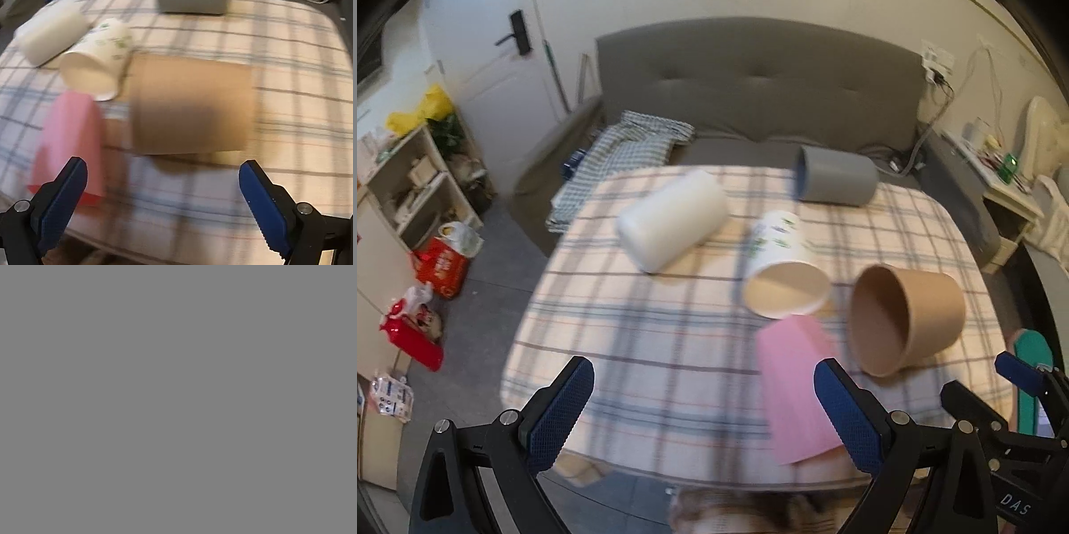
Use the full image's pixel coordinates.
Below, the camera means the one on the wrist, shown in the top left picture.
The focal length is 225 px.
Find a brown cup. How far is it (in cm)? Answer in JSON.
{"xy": [189, 106], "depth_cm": 14.8}
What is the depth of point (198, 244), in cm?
15.4
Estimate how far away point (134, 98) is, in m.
0.148
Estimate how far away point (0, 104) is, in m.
0.274
